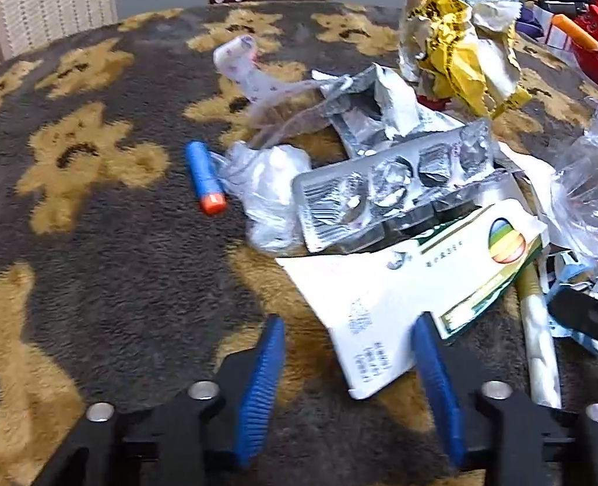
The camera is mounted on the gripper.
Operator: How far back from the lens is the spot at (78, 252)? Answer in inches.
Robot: 6.4 inches
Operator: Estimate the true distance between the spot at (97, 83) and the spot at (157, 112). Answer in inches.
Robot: 3.9 inches
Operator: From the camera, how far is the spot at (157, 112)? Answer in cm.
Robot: 23.5 centimetres
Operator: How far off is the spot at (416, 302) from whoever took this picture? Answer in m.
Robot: 0.120 metres
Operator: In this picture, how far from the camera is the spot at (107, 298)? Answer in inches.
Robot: 5.9 inches
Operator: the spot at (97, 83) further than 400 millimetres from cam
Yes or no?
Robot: no
